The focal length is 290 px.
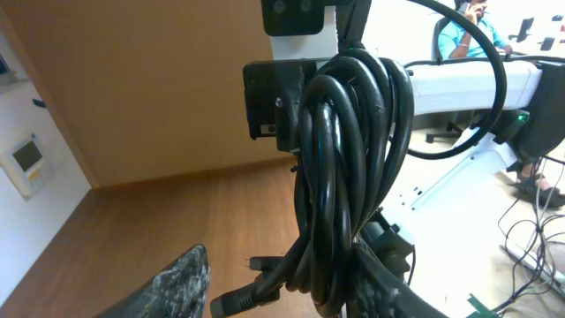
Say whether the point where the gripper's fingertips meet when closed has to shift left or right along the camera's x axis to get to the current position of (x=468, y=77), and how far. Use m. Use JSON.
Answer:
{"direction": "right", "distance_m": 0.209}

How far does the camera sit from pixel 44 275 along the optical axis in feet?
2.149

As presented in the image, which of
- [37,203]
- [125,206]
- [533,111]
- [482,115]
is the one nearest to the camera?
[533,111]

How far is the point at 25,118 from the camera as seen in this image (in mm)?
733

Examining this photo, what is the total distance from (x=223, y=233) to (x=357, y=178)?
67.0 cm

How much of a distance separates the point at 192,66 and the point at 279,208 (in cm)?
47.9

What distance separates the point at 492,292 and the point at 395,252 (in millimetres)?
1195

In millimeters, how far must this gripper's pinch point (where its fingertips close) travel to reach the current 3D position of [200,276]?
28

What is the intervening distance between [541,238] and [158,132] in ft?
6.185

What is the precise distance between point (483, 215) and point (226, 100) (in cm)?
163.1

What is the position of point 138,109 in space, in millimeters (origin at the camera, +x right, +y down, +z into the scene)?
(-442, -154, 870)

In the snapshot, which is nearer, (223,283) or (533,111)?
(533,111)

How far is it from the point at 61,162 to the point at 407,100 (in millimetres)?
1018

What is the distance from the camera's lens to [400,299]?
0.062 metres

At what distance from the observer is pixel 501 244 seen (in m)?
1.473

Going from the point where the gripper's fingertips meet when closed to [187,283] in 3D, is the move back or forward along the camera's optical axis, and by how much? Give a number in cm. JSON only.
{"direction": "back", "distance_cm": 2.5}

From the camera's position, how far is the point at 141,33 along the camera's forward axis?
2.547 feet

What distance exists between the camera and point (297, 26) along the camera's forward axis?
7.94 inches

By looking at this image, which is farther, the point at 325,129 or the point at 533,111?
the point at 533,111

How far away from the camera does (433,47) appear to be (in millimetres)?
2381

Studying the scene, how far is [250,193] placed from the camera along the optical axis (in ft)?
2.805

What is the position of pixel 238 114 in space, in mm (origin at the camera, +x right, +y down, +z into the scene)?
(-142, -145, 922)

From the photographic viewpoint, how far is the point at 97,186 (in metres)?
0.972

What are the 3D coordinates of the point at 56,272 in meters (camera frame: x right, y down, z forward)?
(-0.526, 0.262, 0.659)

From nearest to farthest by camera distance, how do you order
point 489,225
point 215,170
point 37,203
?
point 37,203 < point 215,170 < point 489,225

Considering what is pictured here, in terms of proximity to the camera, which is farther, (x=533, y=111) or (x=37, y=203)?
(x=37, y=203)

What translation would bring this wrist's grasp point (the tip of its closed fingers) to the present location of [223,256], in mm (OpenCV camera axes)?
(-134, 187, 558)
